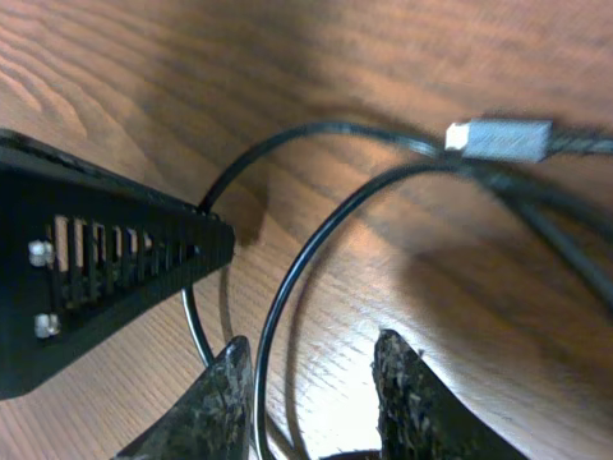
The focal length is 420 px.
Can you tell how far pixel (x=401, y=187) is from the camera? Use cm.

13.4 centimetres.

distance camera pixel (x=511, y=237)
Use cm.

11.6 centimetres.

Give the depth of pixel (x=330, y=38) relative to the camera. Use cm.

15.5 centimetres.

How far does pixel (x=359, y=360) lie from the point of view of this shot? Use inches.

5.3 inches.

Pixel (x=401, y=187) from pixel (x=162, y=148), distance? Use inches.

4.7 inches.

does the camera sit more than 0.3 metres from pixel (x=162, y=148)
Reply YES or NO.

NO.

